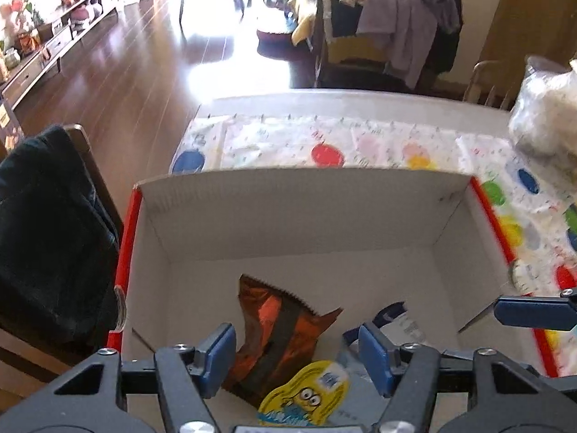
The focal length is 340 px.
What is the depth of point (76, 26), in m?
2.11
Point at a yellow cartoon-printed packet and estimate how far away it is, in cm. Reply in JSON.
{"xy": [302, 402], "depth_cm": 22.3}
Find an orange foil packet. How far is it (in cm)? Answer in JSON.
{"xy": [284, 328], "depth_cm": 23.1}
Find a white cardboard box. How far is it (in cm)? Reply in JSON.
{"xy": [360, 242], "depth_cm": 32.2}
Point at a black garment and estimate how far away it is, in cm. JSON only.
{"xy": [34, 235], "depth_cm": 36.9}
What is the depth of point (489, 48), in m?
1.71
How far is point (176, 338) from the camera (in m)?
0.27
